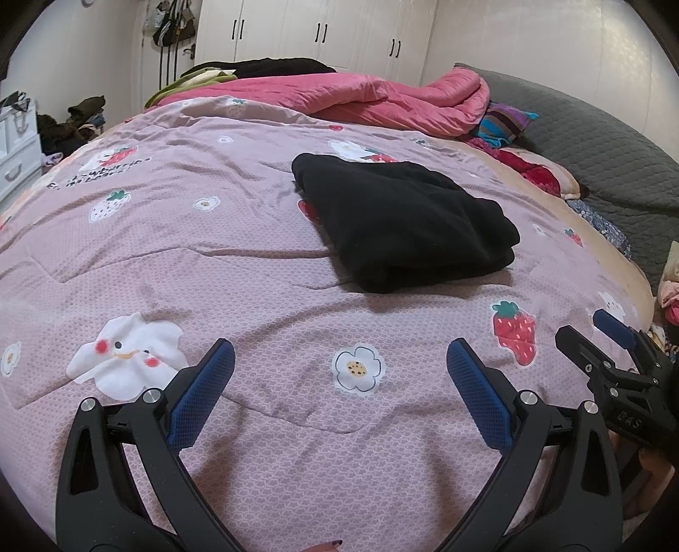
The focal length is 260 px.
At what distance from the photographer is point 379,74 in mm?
2186

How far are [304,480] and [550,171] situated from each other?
4.296ft

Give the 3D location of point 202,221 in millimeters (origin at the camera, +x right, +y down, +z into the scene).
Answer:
(-148, -52, 250)

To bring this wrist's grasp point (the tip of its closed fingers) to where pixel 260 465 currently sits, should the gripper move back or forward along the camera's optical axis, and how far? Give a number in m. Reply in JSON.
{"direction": "back", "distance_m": 0.036}

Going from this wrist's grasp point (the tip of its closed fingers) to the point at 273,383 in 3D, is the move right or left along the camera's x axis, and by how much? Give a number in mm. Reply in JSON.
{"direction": "left", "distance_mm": 36}

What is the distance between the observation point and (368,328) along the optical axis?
0.578ft

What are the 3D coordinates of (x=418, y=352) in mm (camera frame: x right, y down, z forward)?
(54, 56, 166)

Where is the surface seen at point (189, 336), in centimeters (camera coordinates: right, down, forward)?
(-9.4, 4.2, 14.2)

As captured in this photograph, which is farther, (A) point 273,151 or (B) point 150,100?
(B) point 150,100

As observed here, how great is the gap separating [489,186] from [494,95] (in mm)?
1369

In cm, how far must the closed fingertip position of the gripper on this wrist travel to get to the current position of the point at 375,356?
4.3

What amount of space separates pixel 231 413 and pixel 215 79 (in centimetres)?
123.3

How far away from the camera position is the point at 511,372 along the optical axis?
15.6cm

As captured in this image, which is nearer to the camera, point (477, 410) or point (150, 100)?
point (477, 410)

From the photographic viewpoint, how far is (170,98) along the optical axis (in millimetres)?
655

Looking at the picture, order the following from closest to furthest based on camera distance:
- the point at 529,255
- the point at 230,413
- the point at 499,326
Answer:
the point at 230,413
the point at 499,326
the point at 529,255

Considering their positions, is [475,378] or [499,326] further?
[499,326]

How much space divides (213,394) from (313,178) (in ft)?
0.834

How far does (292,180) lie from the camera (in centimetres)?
35.9

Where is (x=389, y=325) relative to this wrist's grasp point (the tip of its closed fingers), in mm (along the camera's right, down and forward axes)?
(36, 5, 51)

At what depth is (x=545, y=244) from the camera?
362mm

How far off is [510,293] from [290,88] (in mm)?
843

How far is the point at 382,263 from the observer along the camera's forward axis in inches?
7.39

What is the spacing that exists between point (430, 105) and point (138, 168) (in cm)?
126.2

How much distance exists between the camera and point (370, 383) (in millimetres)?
145

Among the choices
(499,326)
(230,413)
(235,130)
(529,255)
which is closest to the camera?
(230,413)

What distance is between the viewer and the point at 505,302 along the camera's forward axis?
0.711 feet
